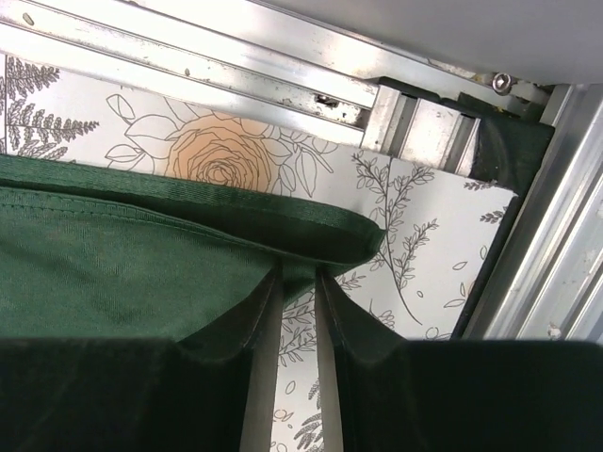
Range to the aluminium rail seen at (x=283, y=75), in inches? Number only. 5.8
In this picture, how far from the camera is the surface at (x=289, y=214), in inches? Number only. 5.7
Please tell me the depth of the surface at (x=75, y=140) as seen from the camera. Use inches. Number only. 5.1
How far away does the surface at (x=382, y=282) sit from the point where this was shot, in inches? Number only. 6.5
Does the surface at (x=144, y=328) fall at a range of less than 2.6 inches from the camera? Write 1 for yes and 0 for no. 0
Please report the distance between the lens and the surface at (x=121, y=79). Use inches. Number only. 5.2
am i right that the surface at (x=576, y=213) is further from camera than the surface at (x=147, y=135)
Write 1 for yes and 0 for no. 1
